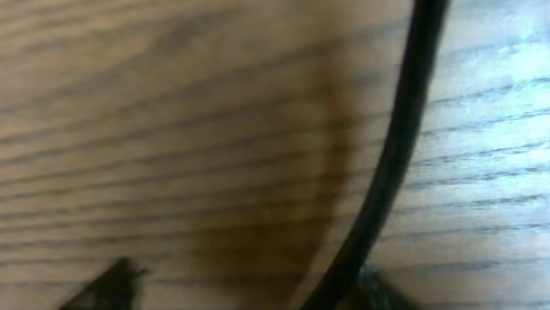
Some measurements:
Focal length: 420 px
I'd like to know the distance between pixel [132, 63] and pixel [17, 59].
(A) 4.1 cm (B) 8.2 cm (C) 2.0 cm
A
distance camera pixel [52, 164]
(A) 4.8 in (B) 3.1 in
A
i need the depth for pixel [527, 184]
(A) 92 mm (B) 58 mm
A
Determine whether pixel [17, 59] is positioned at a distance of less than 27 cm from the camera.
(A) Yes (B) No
A
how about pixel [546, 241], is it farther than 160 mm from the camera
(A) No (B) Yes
A
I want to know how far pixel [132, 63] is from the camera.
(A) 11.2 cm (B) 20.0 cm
A
